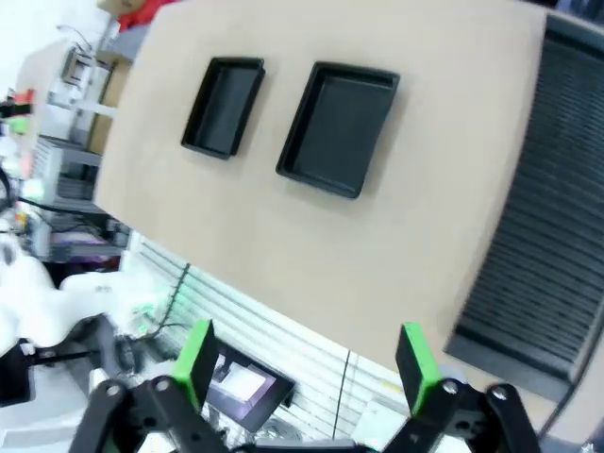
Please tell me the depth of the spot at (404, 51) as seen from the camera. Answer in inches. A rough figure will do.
17 in
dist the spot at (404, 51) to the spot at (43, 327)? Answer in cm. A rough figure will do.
85 cm
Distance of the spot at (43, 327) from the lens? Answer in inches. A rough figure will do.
21 in
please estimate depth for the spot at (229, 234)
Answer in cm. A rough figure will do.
58 cm
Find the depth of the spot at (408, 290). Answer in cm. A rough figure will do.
43 cm
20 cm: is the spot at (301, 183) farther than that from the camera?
Yes
